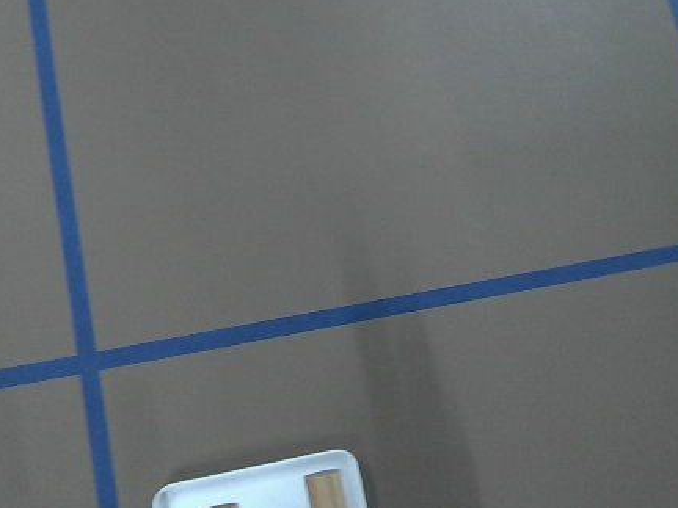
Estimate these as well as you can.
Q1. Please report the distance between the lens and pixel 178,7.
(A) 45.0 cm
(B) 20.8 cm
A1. (A)

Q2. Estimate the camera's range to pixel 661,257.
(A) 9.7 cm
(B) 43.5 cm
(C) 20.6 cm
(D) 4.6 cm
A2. (B)

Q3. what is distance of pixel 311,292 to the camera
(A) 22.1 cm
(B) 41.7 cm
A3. (B)

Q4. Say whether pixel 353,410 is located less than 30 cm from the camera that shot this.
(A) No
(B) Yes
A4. (A)

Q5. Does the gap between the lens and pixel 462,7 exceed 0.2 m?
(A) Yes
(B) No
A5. (A)

